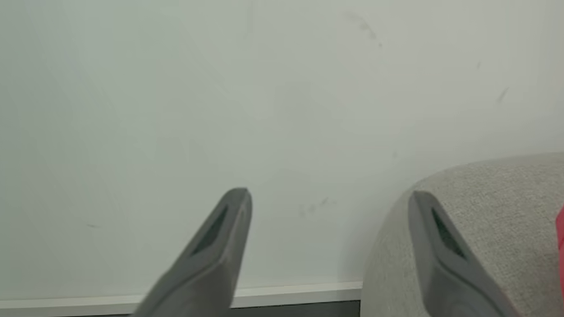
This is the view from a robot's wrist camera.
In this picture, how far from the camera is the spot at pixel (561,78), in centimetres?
40.9 cm
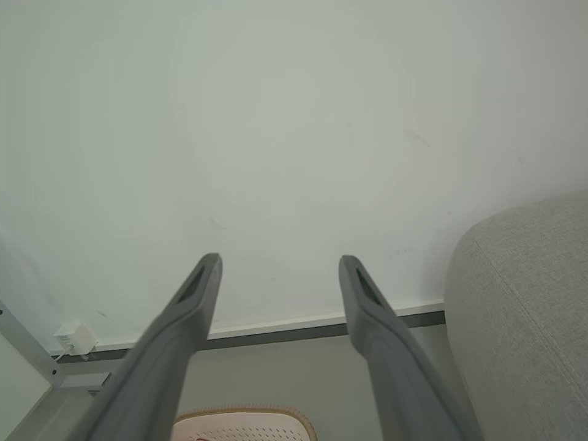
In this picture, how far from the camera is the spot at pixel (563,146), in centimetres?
49.7 cm
